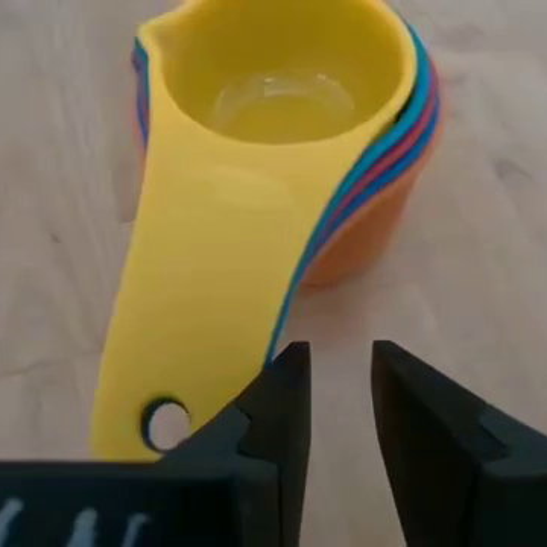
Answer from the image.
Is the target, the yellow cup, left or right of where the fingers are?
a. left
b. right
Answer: a
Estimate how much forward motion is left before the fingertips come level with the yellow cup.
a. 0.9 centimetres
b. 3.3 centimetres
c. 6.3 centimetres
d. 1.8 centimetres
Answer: c
